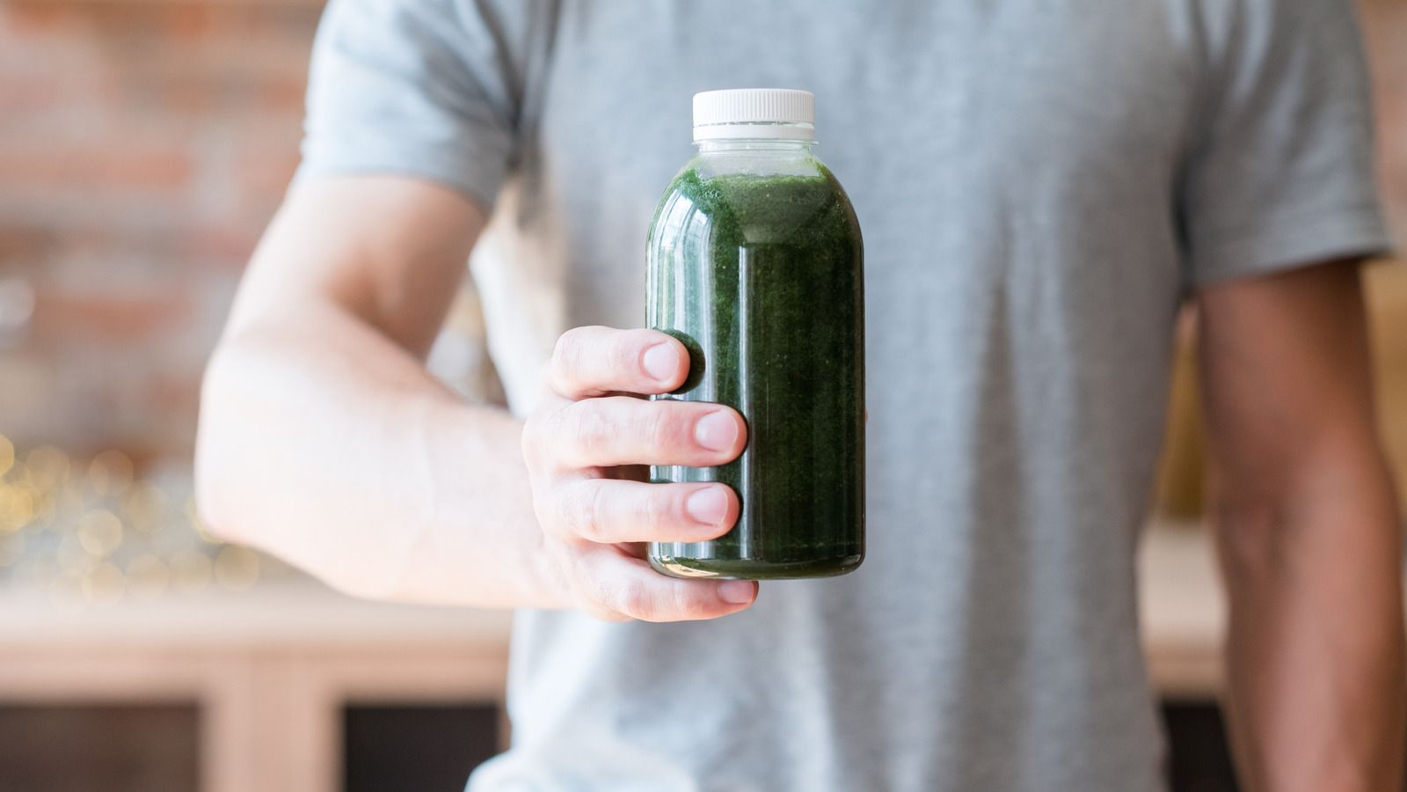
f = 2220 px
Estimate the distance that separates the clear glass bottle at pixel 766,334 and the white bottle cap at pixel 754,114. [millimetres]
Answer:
Roughly 74 mm.
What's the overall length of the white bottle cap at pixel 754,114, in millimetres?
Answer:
Maybe 41 mm.
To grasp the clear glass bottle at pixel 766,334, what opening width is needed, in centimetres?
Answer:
7.2 cm wide.
